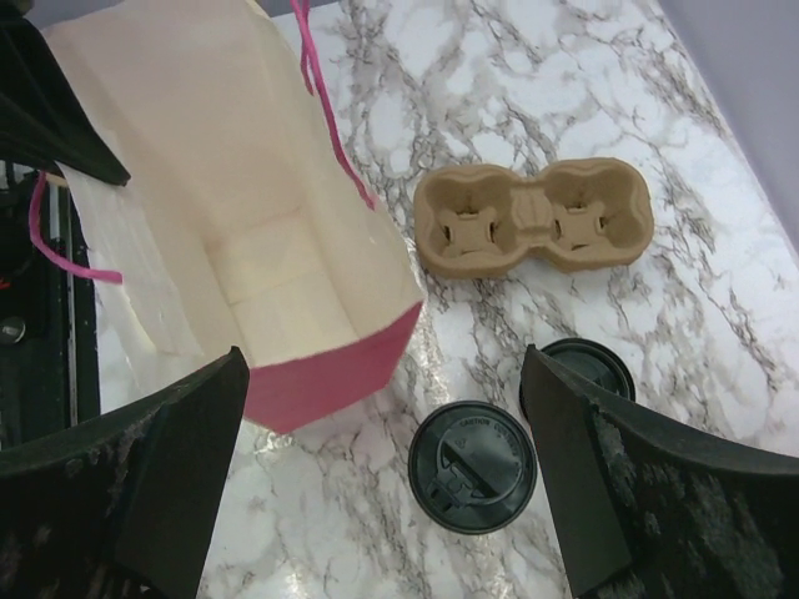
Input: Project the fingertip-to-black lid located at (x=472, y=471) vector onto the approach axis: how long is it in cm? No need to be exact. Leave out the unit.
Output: 5
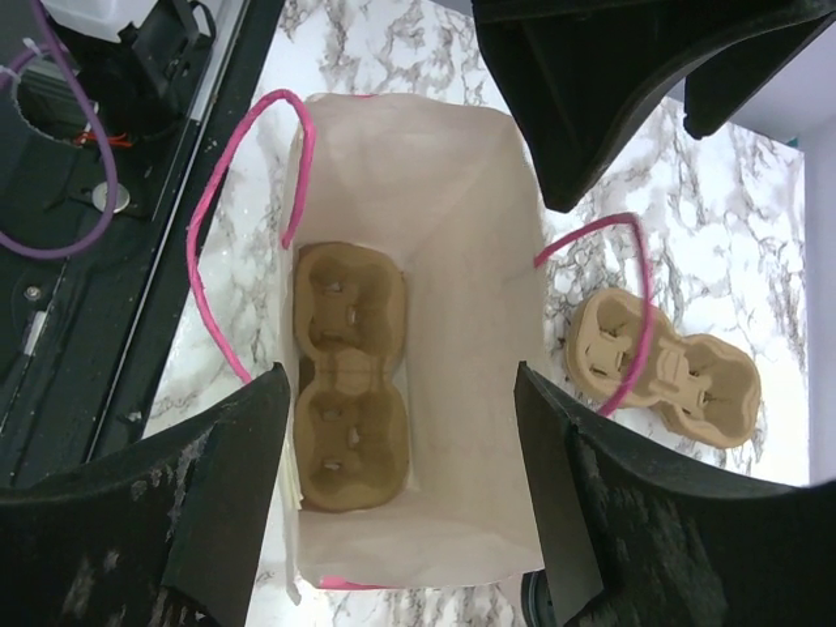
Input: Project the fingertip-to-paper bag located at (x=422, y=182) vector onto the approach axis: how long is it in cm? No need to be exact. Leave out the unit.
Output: 19
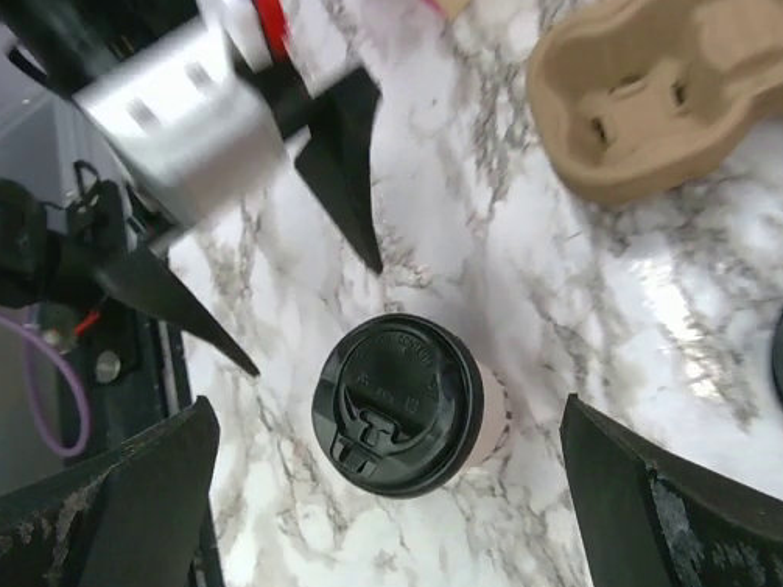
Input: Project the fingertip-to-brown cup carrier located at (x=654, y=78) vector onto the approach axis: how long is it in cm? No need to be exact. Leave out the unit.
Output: 27
